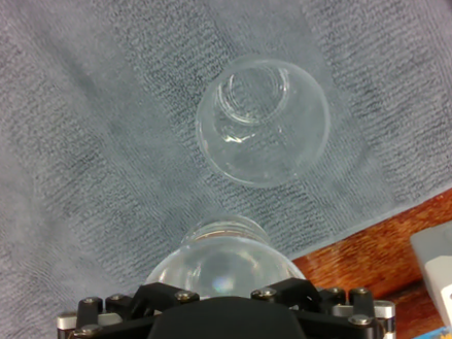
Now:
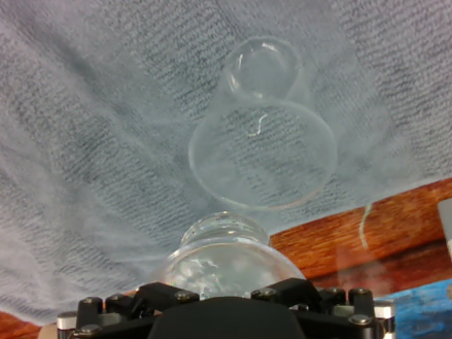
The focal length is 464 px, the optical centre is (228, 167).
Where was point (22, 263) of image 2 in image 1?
out of view
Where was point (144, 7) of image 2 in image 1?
[152, 25]
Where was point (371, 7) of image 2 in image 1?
[343, 31]
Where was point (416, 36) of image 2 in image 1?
[381, 58]
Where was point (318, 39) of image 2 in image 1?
[300, 60]
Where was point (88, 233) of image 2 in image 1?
[55, 281]
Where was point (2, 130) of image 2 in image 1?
out of view
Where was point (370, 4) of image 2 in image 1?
[342, 28]
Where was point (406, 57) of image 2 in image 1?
[374, 77]
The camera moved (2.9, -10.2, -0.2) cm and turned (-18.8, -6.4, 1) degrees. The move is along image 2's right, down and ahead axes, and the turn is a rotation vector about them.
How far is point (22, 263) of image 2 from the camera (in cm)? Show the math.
Match in image 1: out of view, so can't triangulate
Depth by eye ≈ 49.6 cm
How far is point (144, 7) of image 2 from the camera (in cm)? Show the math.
Match in image 1: (152, 25)
Lens distortion: small
Corrected for the turn = (152, 25) rotated by (18.8, 6.4, -1) degrees = (192, -163)
Disparity in y = -163 - 7 = -170 px
Pixels from centre = -163 - 167 = -330 px
Depth = (focal length × move down - pixels from centre × move ahead) / disparity = (464 × (-10.2) - (-330) × (-0.2)) / (-170) = (-4732.8 - 66) / (-170) = -4798.8 / (-170) = 28.2 cm
